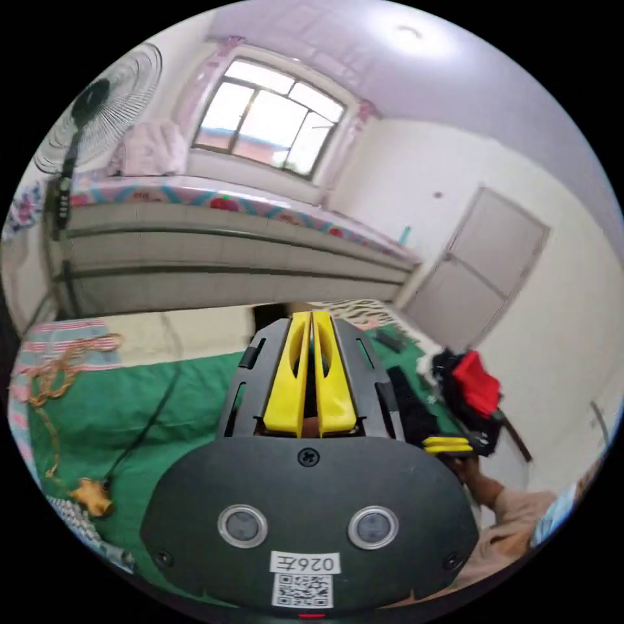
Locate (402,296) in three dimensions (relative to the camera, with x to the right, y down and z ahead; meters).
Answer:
(1.313, -0.309, 2.547)

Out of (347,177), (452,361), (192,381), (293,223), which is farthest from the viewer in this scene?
(347,177)

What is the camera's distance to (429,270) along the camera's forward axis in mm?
2196

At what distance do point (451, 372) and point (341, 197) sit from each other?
144.45 inches

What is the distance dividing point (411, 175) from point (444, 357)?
291.8cm

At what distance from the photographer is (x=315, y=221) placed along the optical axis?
111.1 centimetres

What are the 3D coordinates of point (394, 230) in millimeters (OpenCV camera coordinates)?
(1254, -1359, 2525)

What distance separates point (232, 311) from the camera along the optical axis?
644 millimetres

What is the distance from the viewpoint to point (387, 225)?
8.524 ft

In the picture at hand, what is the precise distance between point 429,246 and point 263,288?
228.9 centimetres

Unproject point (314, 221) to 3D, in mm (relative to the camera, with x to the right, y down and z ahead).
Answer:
(1, -628, 1105)

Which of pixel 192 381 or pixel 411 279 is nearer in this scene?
pixel 192 381

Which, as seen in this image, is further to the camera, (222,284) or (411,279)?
(411,279)

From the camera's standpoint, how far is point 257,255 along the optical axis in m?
1.08

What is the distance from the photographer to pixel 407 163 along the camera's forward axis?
2.12m

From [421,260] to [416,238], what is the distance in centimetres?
32.9

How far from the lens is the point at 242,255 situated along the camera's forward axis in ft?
3.38

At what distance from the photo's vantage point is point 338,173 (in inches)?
111.17

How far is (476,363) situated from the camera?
0.63 m

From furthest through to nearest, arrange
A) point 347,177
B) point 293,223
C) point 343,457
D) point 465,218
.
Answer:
point 347,177
point 465,218
point 293,223
point 343,457

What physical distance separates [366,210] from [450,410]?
3202 millimetres

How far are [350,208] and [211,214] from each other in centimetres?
302.6

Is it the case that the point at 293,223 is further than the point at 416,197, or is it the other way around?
the point at 416,197
